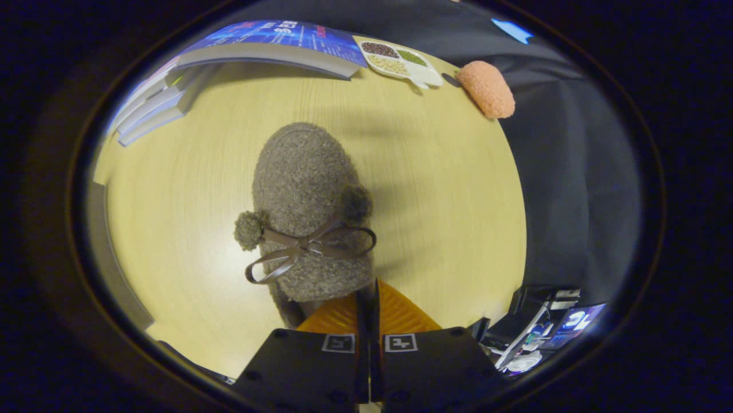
the pale wooden table at pixel (x=446, y=206) z-depth = 232 mm
range to the surface at (x=345, y=145) = 188 mm
the surface at (x=459, y=159) distance from lens = 259 mm
d(the pale wooden table at pixel (x=446, y=206), the surface at (x=491, y=256)) = 144 mm
the surface at (x=395, y=218) compared to the surface at (x=321, y=216), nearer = the surface at (x=321, y=216)
farther from viewpoint the surface at (x=350, y=125) vs the surface at (x=491, y=256) = the surface at (x=491, y=256)
